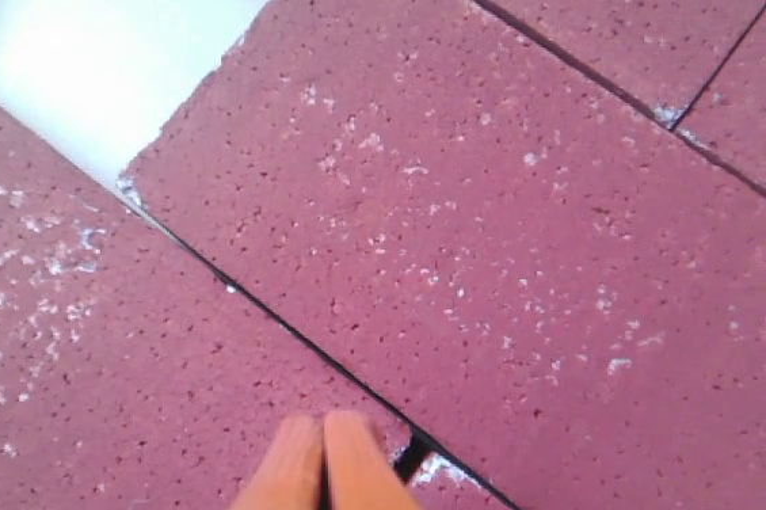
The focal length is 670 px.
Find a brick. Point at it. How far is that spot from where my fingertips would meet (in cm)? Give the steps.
Where the fingertips would meet: at (328, 463), depth ≈ 12.0 cm
Brick: at (517, 257), depth ≈ 20.3 cm
Ahead = object depth − fingertip depth = 20.3 − 12.0 = 8.3 cm
Right of the fingertips ≈ 5.7 cm
Down from the fingertips ≈ -4.1 cm
Straight-line distance = √(ahead² + right² + down²) = √(8.3² + 5.7² + (-4.1)²) = 10.9 cm
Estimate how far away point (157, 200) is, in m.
0.212
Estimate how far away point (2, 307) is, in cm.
20.5
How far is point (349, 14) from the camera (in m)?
0.221
